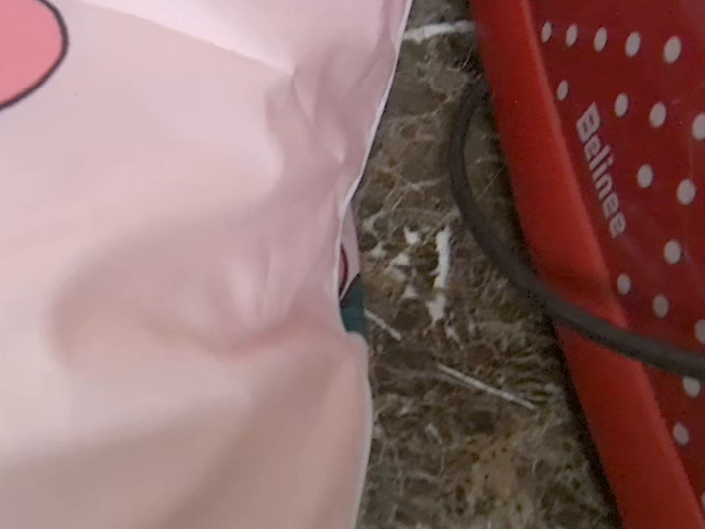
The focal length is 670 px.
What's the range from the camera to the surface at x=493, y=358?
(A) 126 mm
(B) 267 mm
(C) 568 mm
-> B
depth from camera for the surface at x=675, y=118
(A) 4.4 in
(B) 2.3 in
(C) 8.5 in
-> C
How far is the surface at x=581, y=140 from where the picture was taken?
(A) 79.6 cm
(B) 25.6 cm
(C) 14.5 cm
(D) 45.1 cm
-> B
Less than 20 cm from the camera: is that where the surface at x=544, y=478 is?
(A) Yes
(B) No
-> B
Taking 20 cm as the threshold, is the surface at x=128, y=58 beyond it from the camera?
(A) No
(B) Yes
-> A
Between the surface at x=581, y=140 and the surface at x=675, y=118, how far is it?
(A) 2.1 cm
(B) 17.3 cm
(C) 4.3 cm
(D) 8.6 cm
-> C
